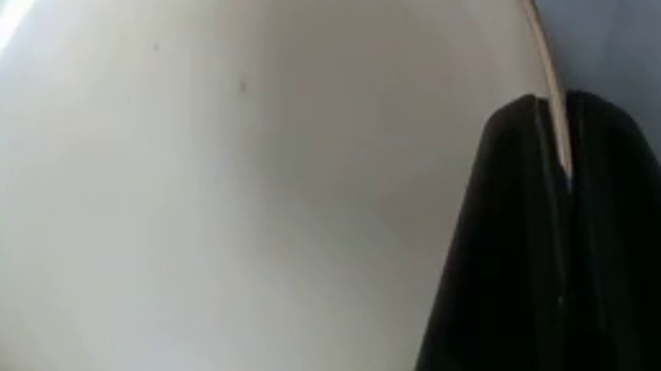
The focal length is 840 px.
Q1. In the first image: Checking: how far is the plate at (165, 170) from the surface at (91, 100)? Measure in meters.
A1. 0.024 m

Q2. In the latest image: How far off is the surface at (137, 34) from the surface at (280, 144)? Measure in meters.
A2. 0.042 m

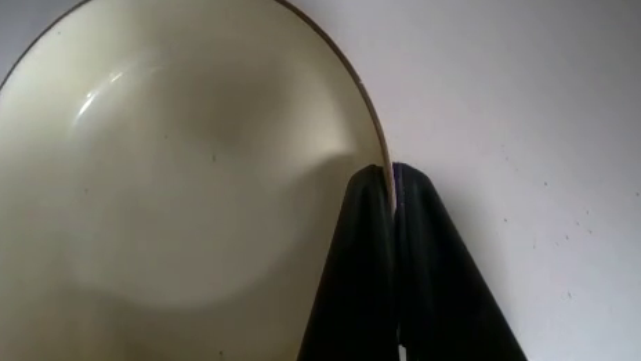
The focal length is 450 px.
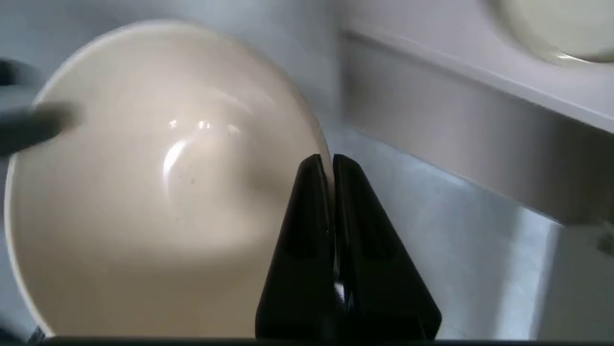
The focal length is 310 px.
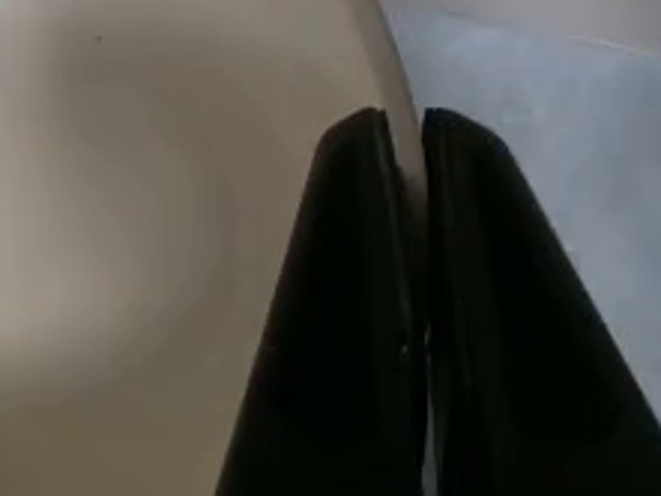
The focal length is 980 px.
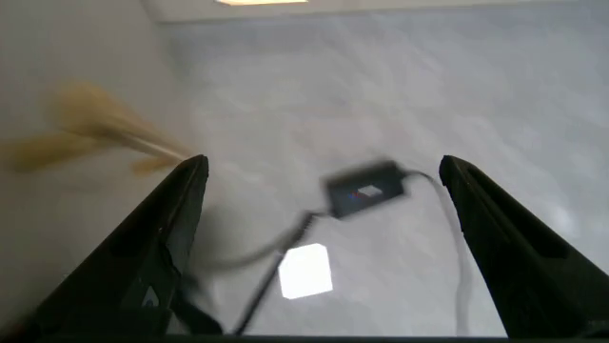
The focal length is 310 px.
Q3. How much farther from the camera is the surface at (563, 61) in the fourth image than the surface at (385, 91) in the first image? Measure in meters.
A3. 0.431 m

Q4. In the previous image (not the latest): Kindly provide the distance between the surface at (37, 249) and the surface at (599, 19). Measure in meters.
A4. 0.394 m

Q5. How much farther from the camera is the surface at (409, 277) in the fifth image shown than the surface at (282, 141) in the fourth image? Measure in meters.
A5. 0.728 m

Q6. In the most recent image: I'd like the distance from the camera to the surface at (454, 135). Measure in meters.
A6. 0.945 m

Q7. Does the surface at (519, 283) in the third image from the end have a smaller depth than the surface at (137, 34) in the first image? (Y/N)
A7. N

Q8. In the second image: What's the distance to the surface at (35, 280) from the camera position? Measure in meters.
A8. 0.184 m

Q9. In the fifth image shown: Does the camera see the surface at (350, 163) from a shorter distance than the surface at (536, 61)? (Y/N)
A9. Y

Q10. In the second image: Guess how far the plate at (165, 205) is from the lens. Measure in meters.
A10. 0.196 m

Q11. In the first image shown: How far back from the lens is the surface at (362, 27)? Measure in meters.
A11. 0.182 m

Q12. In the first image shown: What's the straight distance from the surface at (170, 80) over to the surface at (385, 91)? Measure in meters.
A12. 0.053 m

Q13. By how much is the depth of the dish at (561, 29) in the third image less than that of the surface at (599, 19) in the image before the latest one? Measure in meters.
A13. 0.257 m

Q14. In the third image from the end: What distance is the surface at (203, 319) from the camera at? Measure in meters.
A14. 0.176 m

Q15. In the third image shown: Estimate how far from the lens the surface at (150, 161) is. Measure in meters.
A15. 0.201 m

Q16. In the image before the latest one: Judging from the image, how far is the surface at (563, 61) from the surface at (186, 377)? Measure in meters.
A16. 0.480 m

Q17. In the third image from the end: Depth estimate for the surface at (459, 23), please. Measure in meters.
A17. 0.281 m

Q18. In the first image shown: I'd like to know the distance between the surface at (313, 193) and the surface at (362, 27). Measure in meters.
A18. 0.039 m

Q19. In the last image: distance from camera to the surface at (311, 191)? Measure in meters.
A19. 0.843 m

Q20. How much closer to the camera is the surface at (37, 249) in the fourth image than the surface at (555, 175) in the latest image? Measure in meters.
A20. 0.815 m

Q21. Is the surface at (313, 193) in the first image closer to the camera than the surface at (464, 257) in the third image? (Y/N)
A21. Y

